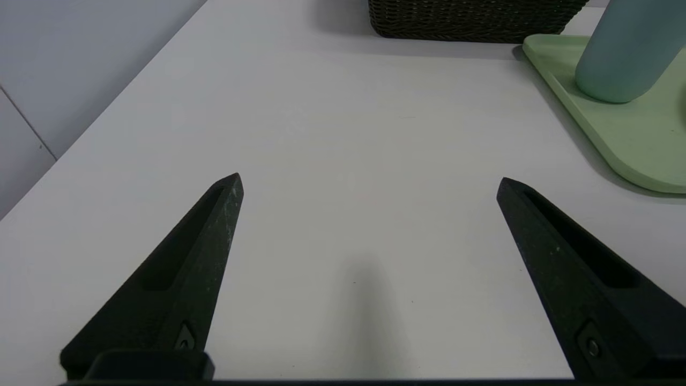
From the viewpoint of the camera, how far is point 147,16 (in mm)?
393

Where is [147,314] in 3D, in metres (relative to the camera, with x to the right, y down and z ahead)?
(-0.039, 0.024, 0.068)

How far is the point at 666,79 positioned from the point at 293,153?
412mm

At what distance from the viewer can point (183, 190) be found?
0.805 ft

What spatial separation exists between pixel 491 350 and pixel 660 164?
22.9 centimetres

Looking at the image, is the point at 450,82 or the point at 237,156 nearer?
the point at 237,156

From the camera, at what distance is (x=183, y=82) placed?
1.149 ft

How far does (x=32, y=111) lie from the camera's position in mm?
256

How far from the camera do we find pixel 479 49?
1.383 ft

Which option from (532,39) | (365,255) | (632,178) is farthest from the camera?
(532,39)

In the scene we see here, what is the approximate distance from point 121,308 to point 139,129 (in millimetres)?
271

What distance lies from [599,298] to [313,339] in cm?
13.2

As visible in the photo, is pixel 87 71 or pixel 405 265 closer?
pixel 405 265

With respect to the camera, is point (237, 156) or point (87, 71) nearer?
point (237, 156)

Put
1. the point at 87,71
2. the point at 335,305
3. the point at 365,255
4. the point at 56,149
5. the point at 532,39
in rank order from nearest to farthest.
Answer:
the point at 335,305
the point at 365,255
the point at 56,149
the point at 87,71
the point at 532,39

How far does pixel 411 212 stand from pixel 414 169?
0.045 meters

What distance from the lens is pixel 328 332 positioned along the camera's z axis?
0.177 metres

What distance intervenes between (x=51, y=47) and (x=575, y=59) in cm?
52.2

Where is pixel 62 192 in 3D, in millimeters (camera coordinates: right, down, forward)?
(-198, -2, 241)

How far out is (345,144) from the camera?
0.285 metres

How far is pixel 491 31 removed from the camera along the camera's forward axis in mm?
424

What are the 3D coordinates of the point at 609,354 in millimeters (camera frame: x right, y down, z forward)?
(57, 34, 73)

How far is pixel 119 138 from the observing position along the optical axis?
0.285m
